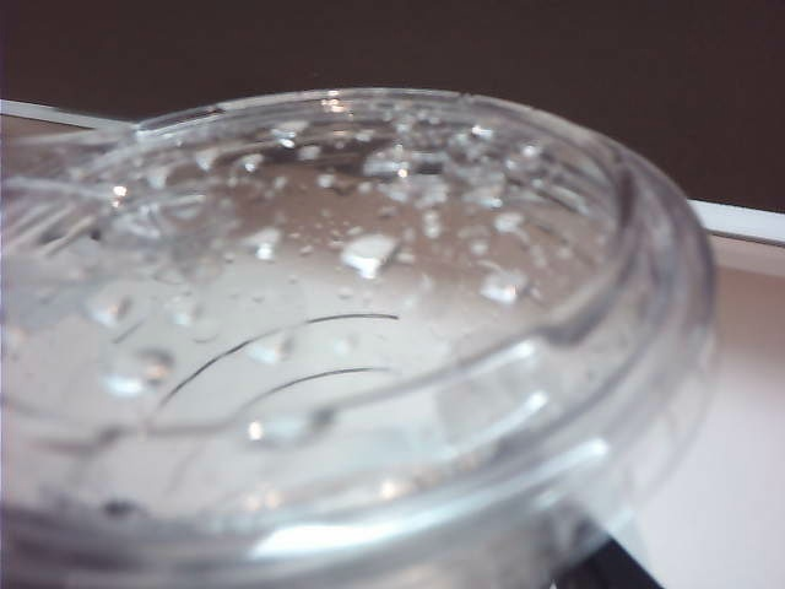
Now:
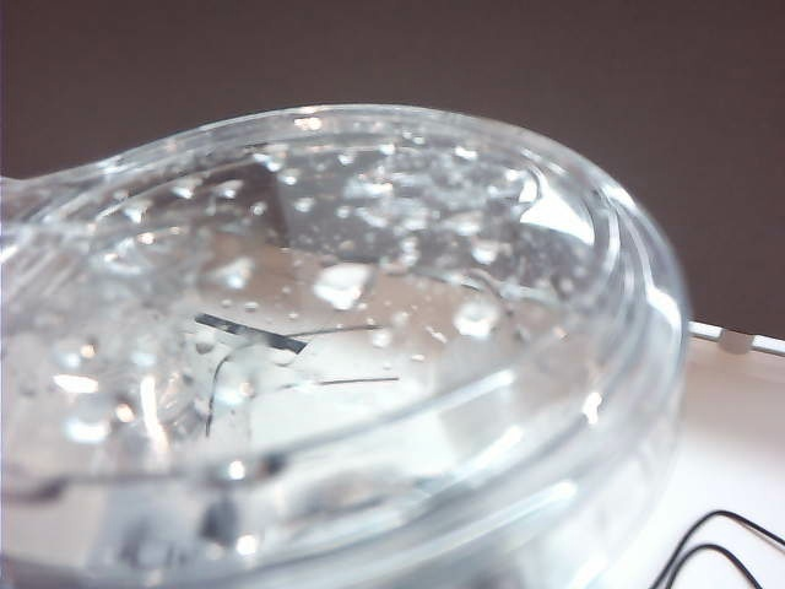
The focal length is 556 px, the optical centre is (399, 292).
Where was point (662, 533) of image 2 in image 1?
out of view
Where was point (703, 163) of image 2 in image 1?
out of view
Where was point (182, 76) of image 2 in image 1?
out of view
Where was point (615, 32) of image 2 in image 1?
out of view
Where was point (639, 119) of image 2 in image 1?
out of view
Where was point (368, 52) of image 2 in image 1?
out of view
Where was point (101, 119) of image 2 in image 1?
out of view
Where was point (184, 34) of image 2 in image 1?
out of view
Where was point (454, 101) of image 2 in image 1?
out of view
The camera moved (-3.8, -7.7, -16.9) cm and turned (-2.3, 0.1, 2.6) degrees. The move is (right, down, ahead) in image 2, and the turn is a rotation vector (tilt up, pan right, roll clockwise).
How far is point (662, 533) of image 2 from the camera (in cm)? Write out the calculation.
Same point in image 1: out of view, so can't triangulate
Estimated depth ≈ 32.3 cm
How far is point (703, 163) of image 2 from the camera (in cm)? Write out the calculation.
Same point in image 1: out of view, so can't triangulate
Estimated depth ≈ 35.0 cm
